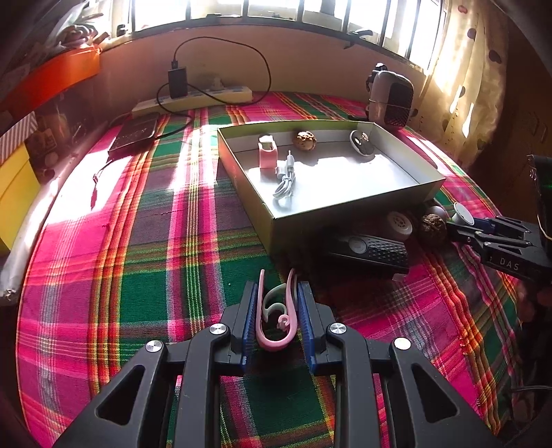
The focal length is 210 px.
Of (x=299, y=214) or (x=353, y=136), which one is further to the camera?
(x=353, y=136)

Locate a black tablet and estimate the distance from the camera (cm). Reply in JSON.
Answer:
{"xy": [135, 133], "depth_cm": 24.9}

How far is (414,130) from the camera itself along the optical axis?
450 millimetres

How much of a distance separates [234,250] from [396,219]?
0.14 metres

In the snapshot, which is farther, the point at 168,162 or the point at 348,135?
the point at 348,135

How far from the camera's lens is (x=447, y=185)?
0.27 meters

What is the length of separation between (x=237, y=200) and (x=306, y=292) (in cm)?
10.7

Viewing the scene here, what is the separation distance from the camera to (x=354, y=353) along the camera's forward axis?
64 millimetres

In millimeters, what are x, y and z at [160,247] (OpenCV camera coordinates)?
(-87, 10, 144)

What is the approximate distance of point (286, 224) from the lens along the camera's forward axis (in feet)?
0.42

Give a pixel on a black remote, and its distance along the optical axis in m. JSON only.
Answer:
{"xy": [369, 250], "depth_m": 0.132}

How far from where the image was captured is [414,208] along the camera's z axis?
20.4cm

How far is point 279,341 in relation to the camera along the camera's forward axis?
101mm

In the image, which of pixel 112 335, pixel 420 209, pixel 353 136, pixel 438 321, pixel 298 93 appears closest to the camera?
pixel 112 335

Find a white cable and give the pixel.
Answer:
(285, 179)

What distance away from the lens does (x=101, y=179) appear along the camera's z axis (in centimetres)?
19.2

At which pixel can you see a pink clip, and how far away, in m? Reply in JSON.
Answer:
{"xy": [276, 321], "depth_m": 0.119}

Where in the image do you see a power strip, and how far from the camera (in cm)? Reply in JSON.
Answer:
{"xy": [193, 98], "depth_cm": 34.0}

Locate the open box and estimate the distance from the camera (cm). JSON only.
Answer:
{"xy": [345, 210], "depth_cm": 14.2}

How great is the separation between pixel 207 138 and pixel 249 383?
276 mm

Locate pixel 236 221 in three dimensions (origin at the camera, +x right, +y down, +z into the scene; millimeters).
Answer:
(-32, -10, 167)

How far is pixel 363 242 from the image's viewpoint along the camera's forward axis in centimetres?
13.7

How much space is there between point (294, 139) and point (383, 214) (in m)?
0.14
